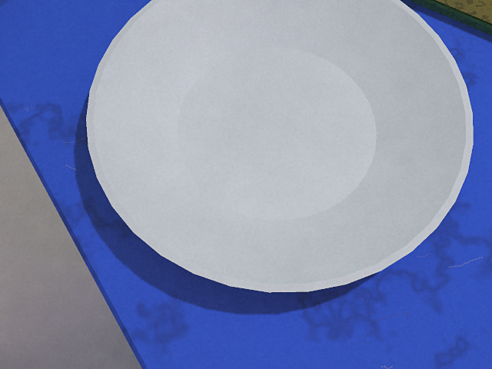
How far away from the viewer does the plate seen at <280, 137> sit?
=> 23.8 cm.
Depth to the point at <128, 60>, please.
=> 23.7 cm.
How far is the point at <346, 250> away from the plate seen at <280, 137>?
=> 6.4 cm.
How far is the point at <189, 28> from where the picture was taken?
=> 25.1 cm.
